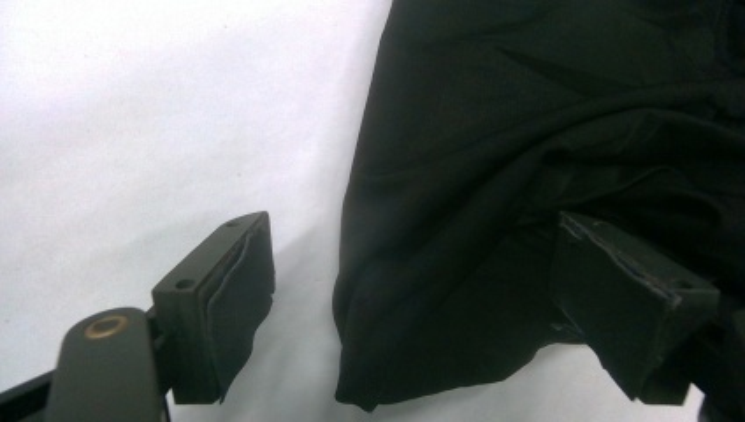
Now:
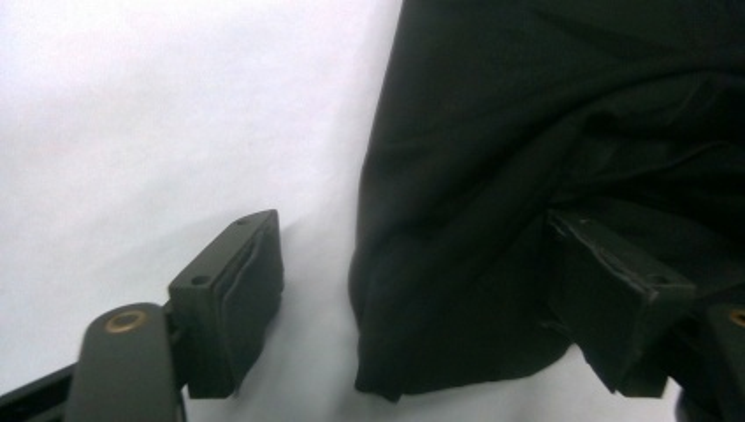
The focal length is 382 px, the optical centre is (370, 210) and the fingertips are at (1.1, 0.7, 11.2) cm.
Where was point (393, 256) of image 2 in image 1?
[373, 278]
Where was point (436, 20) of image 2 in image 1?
[411, 59]
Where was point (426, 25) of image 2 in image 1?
[401, 64]
